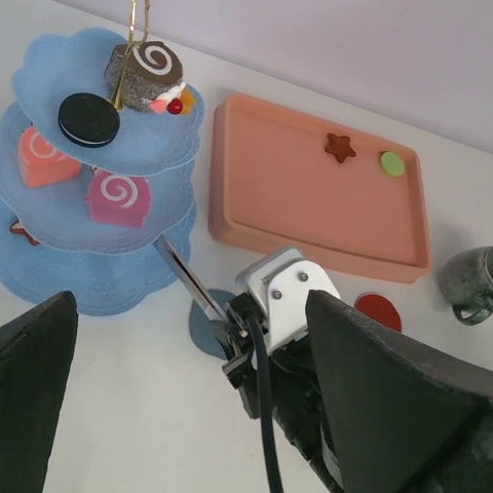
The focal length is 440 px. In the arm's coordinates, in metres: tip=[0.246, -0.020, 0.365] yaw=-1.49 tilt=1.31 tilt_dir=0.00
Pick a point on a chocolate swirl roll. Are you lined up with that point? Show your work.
Chocolate swirl roll: pixel (147, 72)
Spot straight below the gripper: (87, 396)
Offset right in the image ≈ 0.002 m
Offset up in the image ≈ 0.222 m
Image right, in the arm's axes = (cos(yaw), sin(yaw)) = (cos(-1.49), sin(-1.49)) = (0.081, -0.997)
Image up, in the arm's axes = (-sin(yaw), cos(yaw)) = (0.997, 0.081)
Move = offset right * image right + offset up * image up = 0.002 * (0.081, -0.997) + 0.222 * (0.997, 0.081) = (0.221, 0.016) m
Target = tip + move = (0.246, -0.020) + (0.221, 0.016) = (0.467, -0.004) m
Distance to move = sqrt(0.221^2 + 0.016^2) = 0.222 m
Lined up (within 0.02 m)? 0.222 >= 0.02, so no
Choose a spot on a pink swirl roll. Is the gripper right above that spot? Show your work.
Pink swirl roll: pixel (118, 197)
Spot straight below the gripper: (87, 396)
Offset right in the image ≈ -0.001 m
Offset up in the image ≈ 0.163 m
Image right, in the arm's axes = (cos(yaw), sin(yaw)) = (cos(-1.49), sin(-1.49)) = (0.081, -0.997)
Image up, in the arm's axes = (-sin(yaw), cos(yaw)) = (0.997, 0.081)
Move = offset right * image right + offset up * image up = -0.001 * (0.081, -0.997) + 0.163 * (0.997, 0.081) = (0.162, 0.014) m
Target = tip + move = (0.246, -0.020) + (0.162, 0.014) = (0.408, -0.006) m
Distance to move = sqrt(0.162^2 + 0.014^2) = 0.163 m
Lined up (within 0.02 m)? 0.163 >= 0.02, so no
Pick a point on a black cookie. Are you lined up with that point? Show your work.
Black cookie: pixel (88, 118)
Spot straight below the gripper: (87, 396)
Offset right in the image ≈ -0.038 m
Offset up in the image ≈ 0.181 m
Image right, in the arm's axes = (cos(yaw), sin(yaw)) = (cos(-1.49), sin(-1.49)) = (0.081, -0.997)
Image up, in the arm's axes = (-sin(yaw), cos(yaw)) = (0.997, 0.081)
Move = offset right * image right + offset up * image up = -0.038 * (0.081, -0.997) + 0.181 * (0.997, 0.081) = (0.177, 0.053) m
Target = tip + move = (0.246, -0.020) + (0.177, 0.053) = (0.423, 0.033) m
Distance to move = sqrt(0.177^2 + 0.053^2) = 0.185 m
Lined up (within 0.02 m)? 0.185 >= 0.02, so no
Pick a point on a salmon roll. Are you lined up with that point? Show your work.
Salmon roll: pixel (41, 164)
Spot straight below the gripper: (87, 396)
Offset right in the image ≈ -0.072 m
Offset up in the image ≈ 0.185 m
Image right, in the arm's axes = (cos(yaw), sin(yaw)) = (cos(-1.49), sin(-1.49)) = (0.081, -0.997)
Image up, in the arm's axes = (-sin(yaw), cos(yaw)) = (0.997, 0.081)
Move = offset right * image right + offset up * image up = -0.072 * (0.081, -0.997) + 0.185 * (0.997, 0.081) = (0.179, 0.087) m
Target = tip + move = (0.246, -0.020) + (0.179, 0.087) = (0.425, 0.067) m
Distance to move = sqrt(0.179^2 + 0.087^2) = 0.199 m
Lined up (within 0.02 m)? 0.199 >= 0.02, so no
